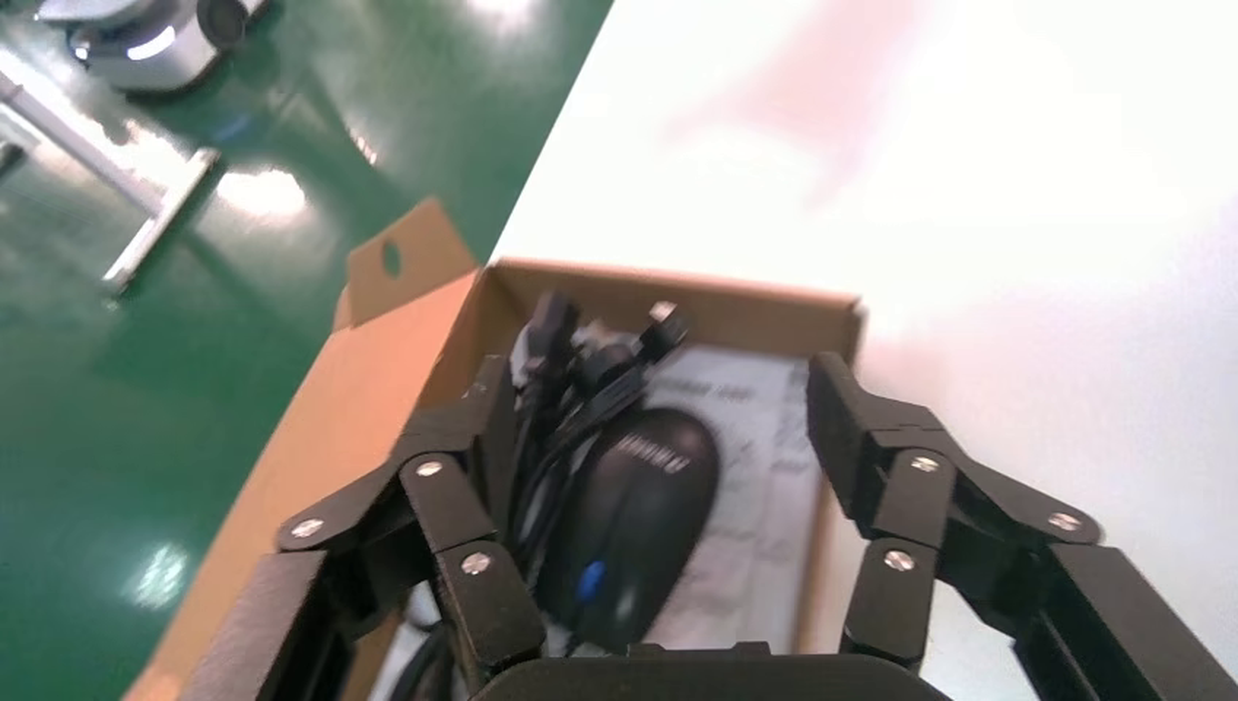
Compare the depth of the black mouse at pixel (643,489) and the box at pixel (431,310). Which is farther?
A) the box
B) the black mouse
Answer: A
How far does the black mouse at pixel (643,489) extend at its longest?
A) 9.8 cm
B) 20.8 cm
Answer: A
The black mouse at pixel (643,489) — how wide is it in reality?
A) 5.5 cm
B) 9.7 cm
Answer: A
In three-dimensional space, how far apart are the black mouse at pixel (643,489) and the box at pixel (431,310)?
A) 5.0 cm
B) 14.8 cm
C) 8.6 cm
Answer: B
